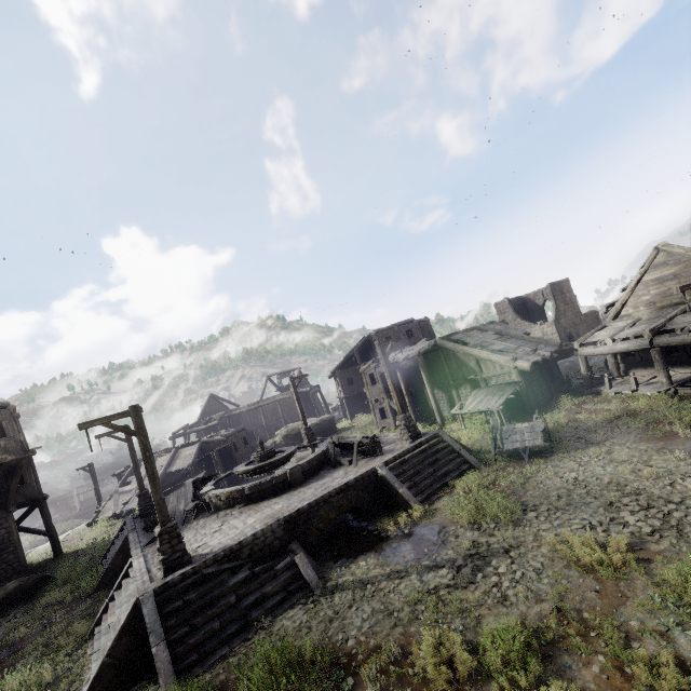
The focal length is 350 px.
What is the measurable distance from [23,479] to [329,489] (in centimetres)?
2111

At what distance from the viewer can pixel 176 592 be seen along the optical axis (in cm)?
887

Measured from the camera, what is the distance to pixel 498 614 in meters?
6.64

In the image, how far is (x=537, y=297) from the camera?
42656mm

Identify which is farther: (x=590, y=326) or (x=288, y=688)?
(x=590, y=326)

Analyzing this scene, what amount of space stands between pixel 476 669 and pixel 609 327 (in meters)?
20.2

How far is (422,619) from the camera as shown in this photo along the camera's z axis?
702cm

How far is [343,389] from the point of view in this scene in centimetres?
4022

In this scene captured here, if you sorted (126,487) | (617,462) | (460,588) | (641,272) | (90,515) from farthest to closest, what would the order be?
(90,515)
(126,487)
(641,272)
(617,462)
(460,588)

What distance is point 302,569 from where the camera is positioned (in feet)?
31.8

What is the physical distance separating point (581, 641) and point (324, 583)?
6149 millimetres

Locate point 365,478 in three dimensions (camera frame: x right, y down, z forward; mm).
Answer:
(742, 4954, 12836)

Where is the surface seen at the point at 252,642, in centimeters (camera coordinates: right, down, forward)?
(-218, 693, 805)

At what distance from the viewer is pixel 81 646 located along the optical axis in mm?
10219

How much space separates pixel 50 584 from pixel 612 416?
85.5ft

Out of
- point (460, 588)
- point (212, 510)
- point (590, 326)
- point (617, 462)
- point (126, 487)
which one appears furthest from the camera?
point (590, 326)

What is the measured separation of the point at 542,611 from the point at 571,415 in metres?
12.7

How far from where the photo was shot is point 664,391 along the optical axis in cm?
1488

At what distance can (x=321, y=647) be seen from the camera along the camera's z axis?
726 centimetres

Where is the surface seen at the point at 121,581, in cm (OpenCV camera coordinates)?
(-728, 767, 1123)

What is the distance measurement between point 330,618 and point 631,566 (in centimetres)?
636

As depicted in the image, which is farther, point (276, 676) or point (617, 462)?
point (617, 462)

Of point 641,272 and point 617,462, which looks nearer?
point 617,462
